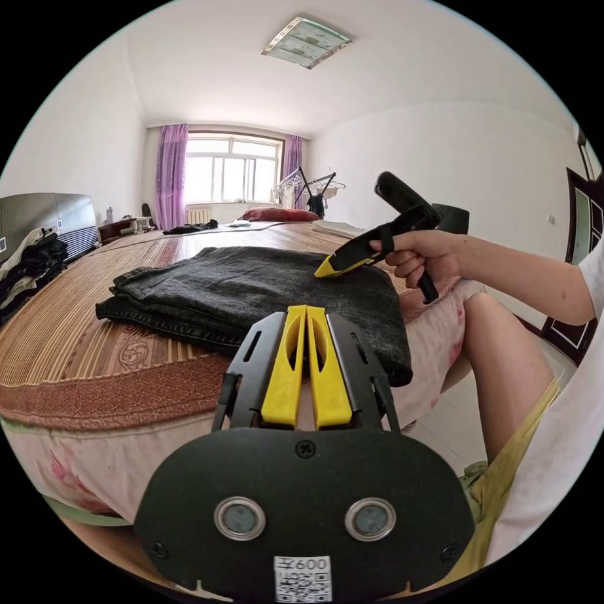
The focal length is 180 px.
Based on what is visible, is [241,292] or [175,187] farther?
[175,187]

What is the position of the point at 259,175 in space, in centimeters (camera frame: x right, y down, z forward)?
(-144.5, -431.7, 536.7)

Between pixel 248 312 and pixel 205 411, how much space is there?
0.450ft

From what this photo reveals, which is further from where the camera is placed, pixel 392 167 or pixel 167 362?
pixel 392 167

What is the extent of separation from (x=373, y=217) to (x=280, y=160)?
403.2 centimetres

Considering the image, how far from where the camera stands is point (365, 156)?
3658mm

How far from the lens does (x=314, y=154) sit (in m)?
5.07

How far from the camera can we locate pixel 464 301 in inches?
20.03

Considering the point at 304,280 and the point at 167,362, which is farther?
the point at 304,280

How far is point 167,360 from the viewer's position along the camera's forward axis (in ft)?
0.69

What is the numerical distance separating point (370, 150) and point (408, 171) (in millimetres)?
1220

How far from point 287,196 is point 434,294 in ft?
17.37

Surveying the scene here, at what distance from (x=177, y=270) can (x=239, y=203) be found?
6.12 m

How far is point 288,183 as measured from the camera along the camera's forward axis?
14.634ft

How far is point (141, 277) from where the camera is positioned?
1.069 ft

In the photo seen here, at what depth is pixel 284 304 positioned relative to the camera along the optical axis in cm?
27.2

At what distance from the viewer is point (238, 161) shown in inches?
188.67

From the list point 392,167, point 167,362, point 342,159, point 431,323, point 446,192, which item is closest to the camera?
point 167,362

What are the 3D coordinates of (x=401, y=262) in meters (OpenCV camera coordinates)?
(0.153, -0.062, 0.258)

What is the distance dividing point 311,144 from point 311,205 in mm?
3309

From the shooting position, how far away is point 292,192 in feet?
14.80

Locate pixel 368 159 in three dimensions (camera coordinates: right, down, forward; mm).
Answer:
(1618, -3525, 3633)

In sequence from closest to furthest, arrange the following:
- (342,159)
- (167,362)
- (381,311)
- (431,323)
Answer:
1. (167,362)
2. (381,311)
3. (431,323)
4. (342,159)
